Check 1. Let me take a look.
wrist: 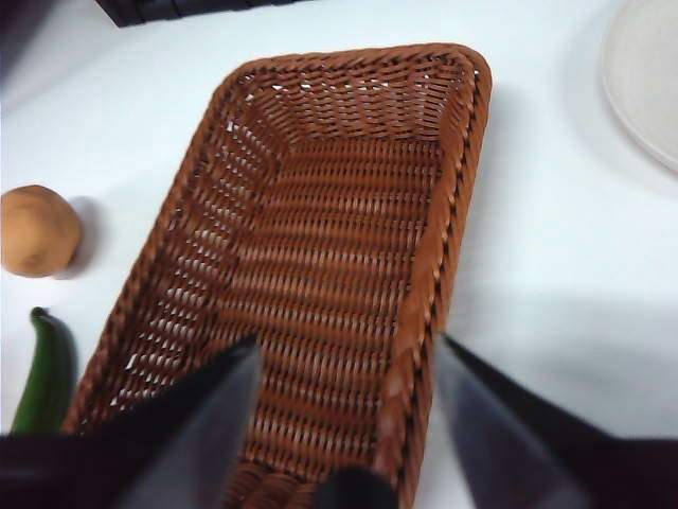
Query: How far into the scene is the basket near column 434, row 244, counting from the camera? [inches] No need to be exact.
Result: Roughly 9 inches
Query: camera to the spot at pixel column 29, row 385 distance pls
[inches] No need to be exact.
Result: Roughly 13 inches
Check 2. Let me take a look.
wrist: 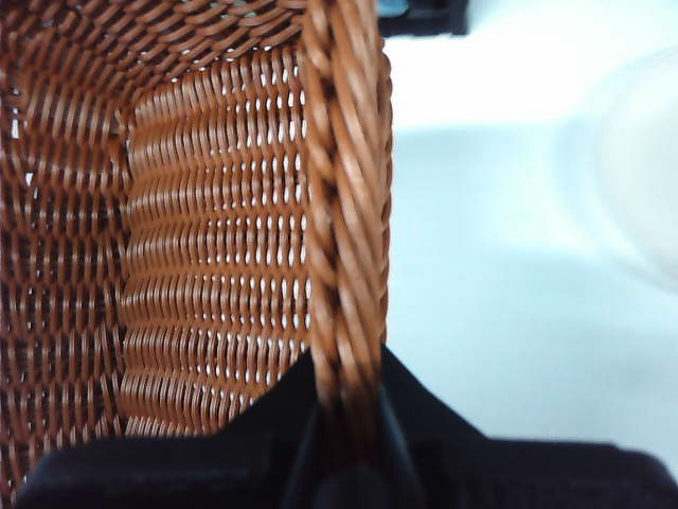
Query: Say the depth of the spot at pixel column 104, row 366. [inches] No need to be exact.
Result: Roughly 10 inches
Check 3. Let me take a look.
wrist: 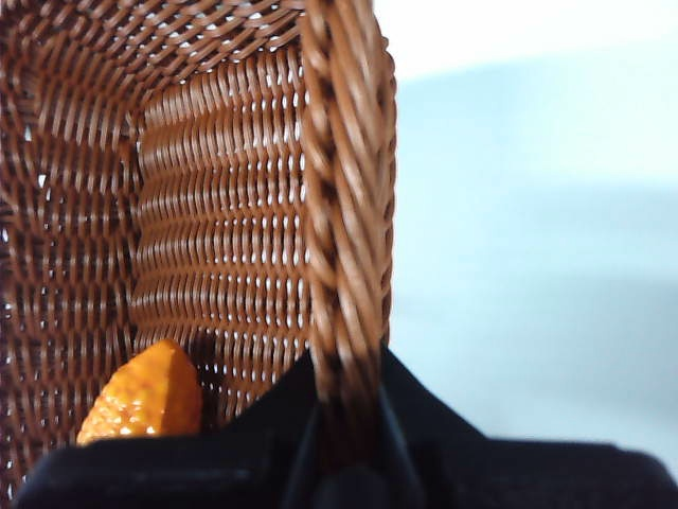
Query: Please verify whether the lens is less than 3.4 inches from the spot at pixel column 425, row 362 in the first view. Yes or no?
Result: No
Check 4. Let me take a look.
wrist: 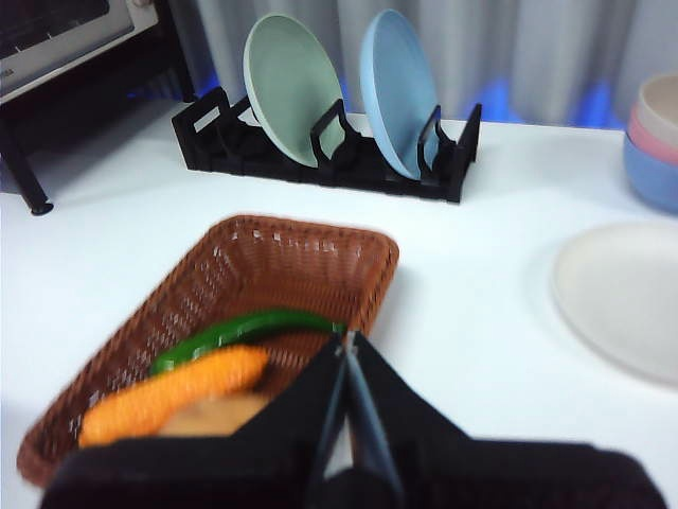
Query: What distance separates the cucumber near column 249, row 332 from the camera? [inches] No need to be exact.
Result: Roughly 16 inches
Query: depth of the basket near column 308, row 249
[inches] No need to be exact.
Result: Roughly 18 inches
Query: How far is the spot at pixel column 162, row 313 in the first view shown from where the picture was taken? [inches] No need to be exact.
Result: Roughly 11 inches
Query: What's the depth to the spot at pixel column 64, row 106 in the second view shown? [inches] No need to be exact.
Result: Roughly 9 inches
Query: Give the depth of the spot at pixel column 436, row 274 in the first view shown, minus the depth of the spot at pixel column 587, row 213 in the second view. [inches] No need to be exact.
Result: -4 inches
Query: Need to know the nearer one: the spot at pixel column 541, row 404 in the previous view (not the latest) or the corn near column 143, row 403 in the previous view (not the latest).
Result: The corn near column 143, row 403 in the previous view (not the latest)
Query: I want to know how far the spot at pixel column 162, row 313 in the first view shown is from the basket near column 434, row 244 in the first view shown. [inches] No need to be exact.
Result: Roughly 7 inches
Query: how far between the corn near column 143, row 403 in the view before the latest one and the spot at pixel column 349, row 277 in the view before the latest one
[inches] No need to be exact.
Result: Roughly 5 inches
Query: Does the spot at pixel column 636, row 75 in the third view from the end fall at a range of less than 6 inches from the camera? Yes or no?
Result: No
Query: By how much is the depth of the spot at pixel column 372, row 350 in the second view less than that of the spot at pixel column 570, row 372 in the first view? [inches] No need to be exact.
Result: 6 inches
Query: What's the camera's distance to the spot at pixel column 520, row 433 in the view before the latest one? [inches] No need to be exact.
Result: Roughly 10 inches
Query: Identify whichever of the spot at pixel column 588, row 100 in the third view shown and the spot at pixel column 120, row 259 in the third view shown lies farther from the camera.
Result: The spot at pixel column 588, row 100 in the third view shown
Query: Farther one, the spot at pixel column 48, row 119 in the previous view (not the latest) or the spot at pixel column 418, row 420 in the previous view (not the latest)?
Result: The spot at pixel column 48, row 119 in the previous view (not the latest)
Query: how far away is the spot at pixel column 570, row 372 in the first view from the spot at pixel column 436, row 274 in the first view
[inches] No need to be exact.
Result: Roughly 4 inches
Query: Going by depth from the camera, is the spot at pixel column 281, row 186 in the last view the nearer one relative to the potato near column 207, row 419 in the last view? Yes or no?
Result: No
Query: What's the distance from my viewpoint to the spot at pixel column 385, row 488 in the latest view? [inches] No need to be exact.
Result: Roughly 3 inches
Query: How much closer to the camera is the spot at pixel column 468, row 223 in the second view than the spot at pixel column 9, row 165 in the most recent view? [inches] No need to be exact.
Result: 9 inches
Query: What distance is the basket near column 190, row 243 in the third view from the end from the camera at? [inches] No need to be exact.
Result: Roughly 9 inches
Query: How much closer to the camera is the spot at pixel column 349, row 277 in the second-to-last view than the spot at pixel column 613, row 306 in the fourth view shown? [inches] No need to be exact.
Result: 13 inches
